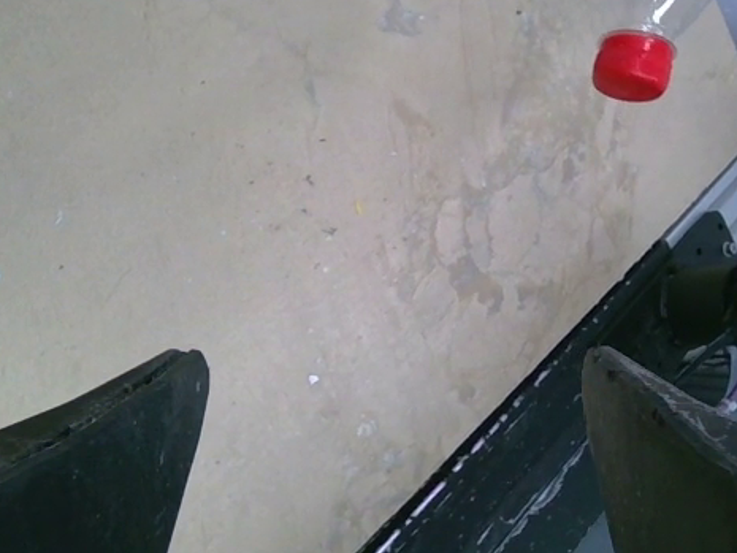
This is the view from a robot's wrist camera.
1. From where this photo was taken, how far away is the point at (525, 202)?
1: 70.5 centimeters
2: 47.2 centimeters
2: 47.2 centimeters
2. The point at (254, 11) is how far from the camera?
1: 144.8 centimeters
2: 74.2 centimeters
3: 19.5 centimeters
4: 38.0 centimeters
4: 38.0 centimeters
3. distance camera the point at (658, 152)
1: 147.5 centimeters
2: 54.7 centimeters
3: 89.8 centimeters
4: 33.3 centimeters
2: 54.7 centimeters
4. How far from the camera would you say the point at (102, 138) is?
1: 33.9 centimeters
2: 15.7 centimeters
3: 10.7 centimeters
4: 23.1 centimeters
1: 33.9 centimeters
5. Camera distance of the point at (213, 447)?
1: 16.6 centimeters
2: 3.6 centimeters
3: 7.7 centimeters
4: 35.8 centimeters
4: 35.8 centimeters
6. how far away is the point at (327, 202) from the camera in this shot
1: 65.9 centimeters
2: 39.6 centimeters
2: 39.6 centimeters
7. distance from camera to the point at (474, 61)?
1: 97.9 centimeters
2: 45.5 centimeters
2: 45.5 centimeters
